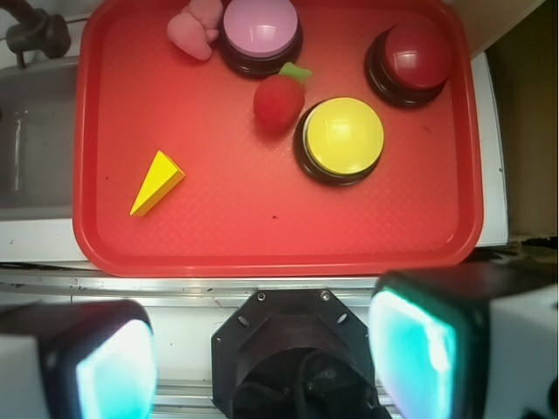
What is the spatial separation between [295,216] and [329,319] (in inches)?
4.02

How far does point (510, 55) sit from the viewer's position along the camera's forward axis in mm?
282

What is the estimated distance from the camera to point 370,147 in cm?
25.9

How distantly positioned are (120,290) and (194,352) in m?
0.10

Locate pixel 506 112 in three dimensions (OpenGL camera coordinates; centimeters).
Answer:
(26.7, 11.3, -29.5)

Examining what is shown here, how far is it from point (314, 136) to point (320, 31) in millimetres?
133

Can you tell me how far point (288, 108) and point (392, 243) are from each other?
0.17m

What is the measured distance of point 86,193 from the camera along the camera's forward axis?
28.0 cm

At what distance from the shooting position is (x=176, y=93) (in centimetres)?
29.4

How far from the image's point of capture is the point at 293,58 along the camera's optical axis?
285 millimetres

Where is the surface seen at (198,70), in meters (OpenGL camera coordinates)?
(-0.070, 0.150, -0.296)

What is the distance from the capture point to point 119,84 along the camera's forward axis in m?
0.29

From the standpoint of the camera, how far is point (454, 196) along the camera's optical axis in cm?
29.3

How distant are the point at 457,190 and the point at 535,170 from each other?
3.28 inches

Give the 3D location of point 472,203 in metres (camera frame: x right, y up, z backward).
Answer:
(0.211, 0.010, -0.283)

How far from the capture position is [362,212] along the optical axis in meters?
0.29

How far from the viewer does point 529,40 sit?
25.7 cm

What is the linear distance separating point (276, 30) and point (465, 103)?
0.21 metres
